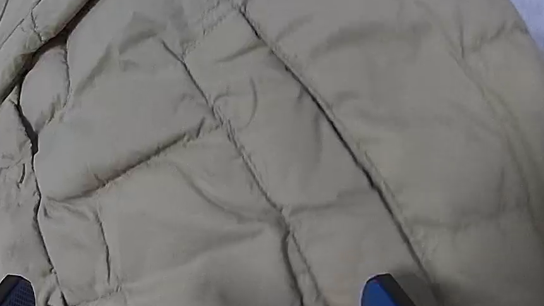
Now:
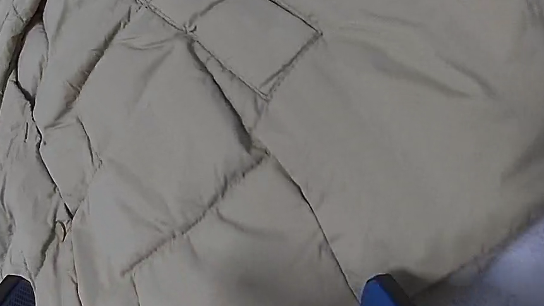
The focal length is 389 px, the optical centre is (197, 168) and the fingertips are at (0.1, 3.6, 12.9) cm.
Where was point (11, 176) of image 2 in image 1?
out of view
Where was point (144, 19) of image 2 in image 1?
[222, 154]
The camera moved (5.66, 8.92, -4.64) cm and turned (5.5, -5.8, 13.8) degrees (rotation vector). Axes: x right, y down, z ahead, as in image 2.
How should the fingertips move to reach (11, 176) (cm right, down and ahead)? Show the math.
Match in image 1: out of view, so can't triangulate
Depth by eye ≈ 31.2 cm
Right of the camera ≈ -16.2 cm
Down from the camera ≈ 0.6 cm
Offset = (right, down, depth) − fingertips = (-16.2, 0.6, 31.2) − (0.1, 3.6, 12.9) = (-16.3, -3.0, 18.3) cm
Between the fingers? no
